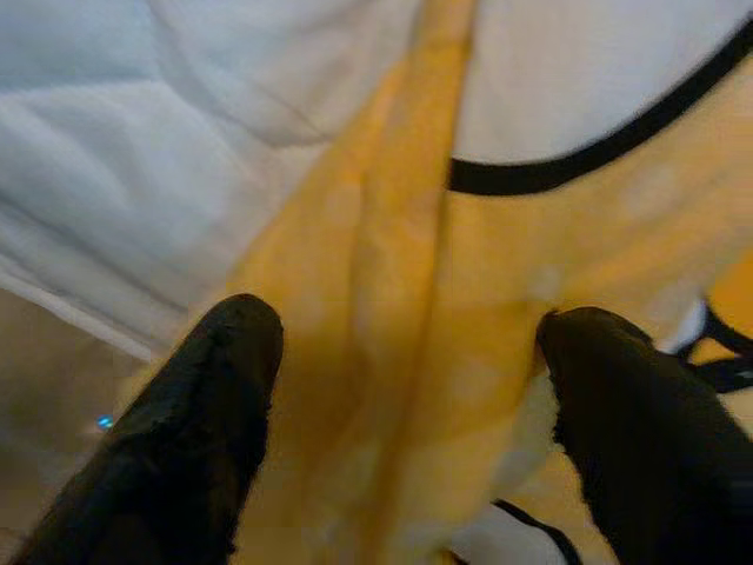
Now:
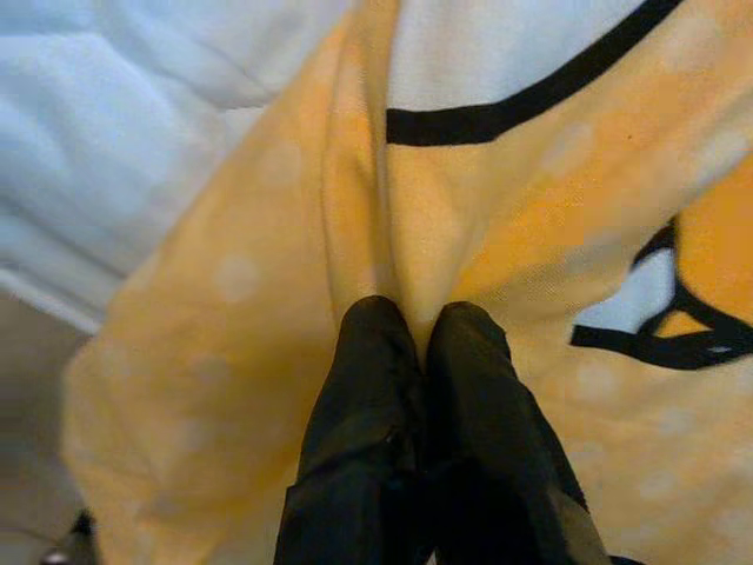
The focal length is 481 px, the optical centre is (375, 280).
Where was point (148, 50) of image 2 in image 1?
[208, 95]
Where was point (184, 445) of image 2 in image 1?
hidden
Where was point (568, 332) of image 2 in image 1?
hidden
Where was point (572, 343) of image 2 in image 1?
hidden
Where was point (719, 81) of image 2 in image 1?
out of view
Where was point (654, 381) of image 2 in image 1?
hidden
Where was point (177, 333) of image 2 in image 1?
hidden
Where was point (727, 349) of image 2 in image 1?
out of view
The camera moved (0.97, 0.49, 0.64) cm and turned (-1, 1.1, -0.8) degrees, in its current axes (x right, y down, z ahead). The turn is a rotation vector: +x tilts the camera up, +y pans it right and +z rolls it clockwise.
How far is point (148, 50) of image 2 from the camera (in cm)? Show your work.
In image 1: (208, 95)
Lens distortion: small
With the camera's turn undone = (208, 95) rotated by (1, -1.1, 0.8) degrees = (199, 82)
Parallax in x = 199 - 148 = 51 px
Pixels from centre = 199 - 375 = -176 px
Depth = (focal length · move right - pixels from centre · move ahead) / parallax = (481 · 0.97 - (-176) · 0.64) / 51 = (466.57 - (-112.64)) / 51 = 579.21 / 51 = 11.4 cm
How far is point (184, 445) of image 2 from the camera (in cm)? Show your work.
In image 1: hidden, so can't triangulate
Depth ≈ 13.6 cm
